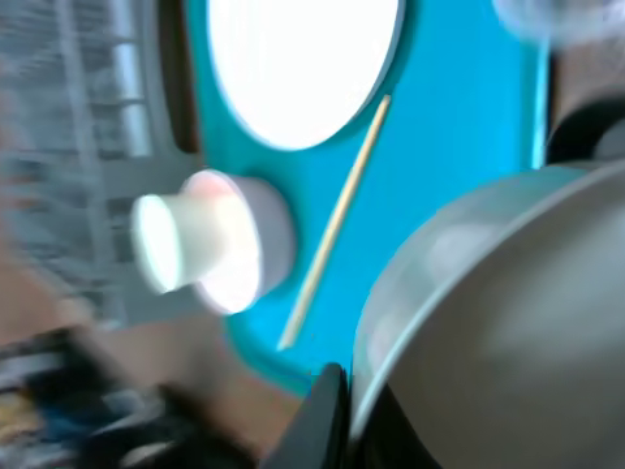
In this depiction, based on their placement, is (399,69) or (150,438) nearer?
(399,69)

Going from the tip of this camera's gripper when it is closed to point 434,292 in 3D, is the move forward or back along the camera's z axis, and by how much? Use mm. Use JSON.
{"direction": "back", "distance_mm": 18}

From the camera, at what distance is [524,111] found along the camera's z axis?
20.2 centimetres

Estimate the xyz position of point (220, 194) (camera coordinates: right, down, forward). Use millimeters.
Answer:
(-73, -32, 349)

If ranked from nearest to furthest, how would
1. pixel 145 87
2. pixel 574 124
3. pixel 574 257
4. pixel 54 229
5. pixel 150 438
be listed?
pixel 574 257 < pixel 574 124 < pixel 145 87 < pixel 150 438 < pixel 54 229

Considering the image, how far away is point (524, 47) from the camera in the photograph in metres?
0.197

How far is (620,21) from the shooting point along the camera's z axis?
16.4cm

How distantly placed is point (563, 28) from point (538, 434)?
17.1 centimetres

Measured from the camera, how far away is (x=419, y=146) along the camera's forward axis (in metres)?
0.252

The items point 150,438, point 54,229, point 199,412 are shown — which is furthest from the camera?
point 54,229

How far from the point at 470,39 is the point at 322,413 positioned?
0.214 m

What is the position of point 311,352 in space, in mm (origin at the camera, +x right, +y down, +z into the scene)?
(0, 103, 373)

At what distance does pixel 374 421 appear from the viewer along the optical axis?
0.066 meters

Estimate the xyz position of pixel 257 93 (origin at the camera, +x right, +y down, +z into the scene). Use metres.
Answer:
(-0.043, -0.113, 0.342)

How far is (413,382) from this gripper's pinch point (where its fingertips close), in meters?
0.040

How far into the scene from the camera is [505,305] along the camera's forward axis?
0.129 metres

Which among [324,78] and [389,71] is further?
[324,78]

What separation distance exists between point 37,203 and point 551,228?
86.5 centimetres

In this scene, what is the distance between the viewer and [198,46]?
387mm

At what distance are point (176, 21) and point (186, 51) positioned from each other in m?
0.029

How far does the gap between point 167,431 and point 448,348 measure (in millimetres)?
532

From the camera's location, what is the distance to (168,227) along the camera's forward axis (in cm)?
32.4

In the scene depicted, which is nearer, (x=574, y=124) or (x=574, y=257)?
(x=574, y=257)

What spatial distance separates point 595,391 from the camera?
13.6 cm

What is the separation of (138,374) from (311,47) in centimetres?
66.1

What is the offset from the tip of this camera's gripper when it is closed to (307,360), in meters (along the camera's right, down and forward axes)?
(-0.011, 0.078, 0.286)

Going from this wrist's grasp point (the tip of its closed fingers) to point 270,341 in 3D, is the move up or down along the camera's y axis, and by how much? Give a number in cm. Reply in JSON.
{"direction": "down", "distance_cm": 7.1}
